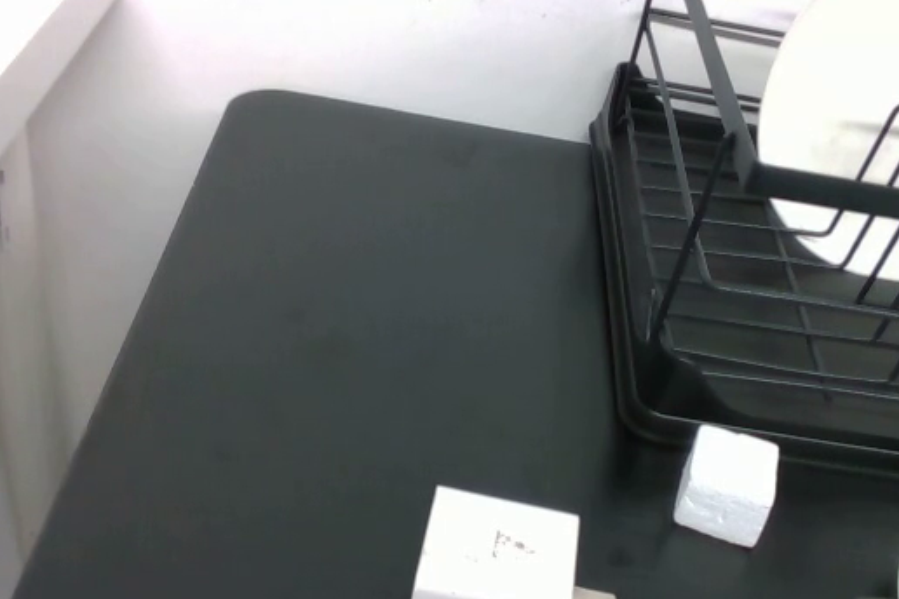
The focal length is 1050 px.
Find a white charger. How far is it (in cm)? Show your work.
Location: (497, 572)
Endpoints: (422, 555), (614, 596)
Size in pixels = √((614 - 422)² + (596 - 555)²) = 196 px
Real size ≈ 7.1 cm
Distance = focal length · real size / size in pixels = 1050 · 7.1 / 196 = 38.0 cm
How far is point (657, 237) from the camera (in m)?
0.58
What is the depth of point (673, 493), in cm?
44.7
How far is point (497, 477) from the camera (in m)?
0.44
